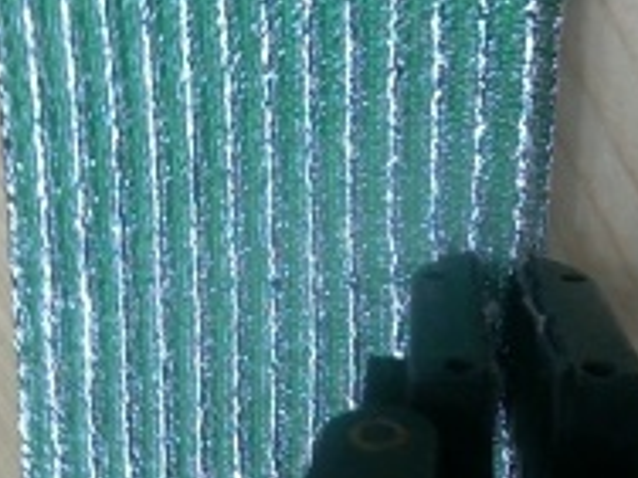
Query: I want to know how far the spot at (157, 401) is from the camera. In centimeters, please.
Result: Estimated at 12.7 cm.
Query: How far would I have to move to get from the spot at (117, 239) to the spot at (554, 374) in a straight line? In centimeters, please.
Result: 7.6 cm
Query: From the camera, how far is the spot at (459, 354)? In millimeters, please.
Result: The camera is 77 mm from the spot at (459, 354).
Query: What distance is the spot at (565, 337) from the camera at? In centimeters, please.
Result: Around 7.6 cm.
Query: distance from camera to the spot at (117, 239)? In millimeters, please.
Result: 123 mm or so.
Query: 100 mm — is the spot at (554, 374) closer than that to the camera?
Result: Yes.
